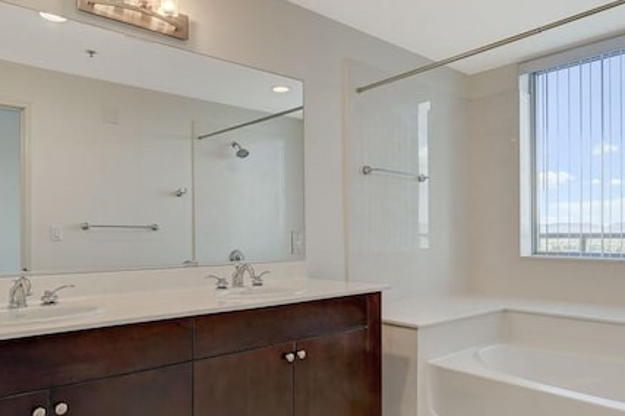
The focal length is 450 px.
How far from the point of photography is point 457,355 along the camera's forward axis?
263 cm

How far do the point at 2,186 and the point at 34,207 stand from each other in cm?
13

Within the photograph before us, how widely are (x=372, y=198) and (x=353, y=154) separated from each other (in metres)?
0.33

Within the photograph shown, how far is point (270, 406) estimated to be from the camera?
1.74 metres

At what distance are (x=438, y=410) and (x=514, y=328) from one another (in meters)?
0.95

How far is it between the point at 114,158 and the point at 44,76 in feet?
1.33

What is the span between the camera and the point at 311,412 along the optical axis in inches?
74.1

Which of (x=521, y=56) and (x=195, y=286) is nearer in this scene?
(x=195, y=286)

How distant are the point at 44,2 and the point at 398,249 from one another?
2449 millimetres

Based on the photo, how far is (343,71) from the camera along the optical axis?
2865mm

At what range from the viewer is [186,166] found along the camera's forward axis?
7.06 ft

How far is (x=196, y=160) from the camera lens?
219 cm

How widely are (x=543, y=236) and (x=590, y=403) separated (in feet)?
5.76

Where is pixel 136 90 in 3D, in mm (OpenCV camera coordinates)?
(-798, -530, 2019)

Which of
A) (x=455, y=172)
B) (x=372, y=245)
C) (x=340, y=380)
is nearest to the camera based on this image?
(x=340, y=380)

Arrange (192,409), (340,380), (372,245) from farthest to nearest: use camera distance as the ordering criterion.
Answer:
(372,245) → (340,380) → (192,409)

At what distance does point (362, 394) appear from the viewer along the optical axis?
2093 mm

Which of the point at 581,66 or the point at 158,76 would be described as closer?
the point at 158,76

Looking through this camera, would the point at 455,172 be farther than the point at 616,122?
Yes

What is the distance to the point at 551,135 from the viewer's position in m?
3.44

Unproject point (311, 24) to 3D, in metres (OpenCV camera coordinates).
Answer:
(-0.01, -1.08, 2.69)

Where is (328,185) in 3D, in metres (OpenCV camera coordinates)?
(0.09, -0.13, 2.74)

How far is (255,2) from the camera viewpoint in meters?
2.43
